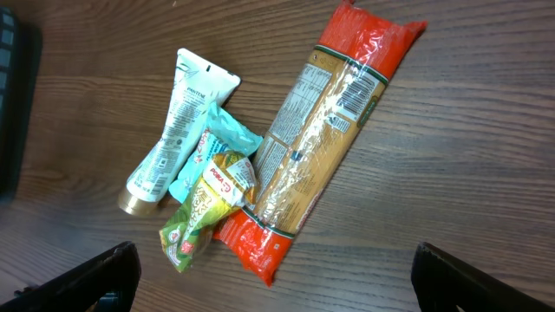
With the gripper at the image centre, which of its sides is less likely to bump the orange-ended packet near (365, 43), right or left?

Left.

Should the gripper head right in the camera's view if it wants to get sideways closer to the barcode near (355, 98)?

Yes.

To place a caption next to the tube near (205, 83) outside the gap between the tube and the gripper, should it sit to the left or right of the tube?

Left.

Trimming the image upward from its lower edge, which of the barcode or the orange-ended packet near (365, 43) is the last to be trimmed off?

The orange-ended packet.

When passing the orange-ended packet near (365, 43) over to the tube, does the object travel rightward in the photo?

No.

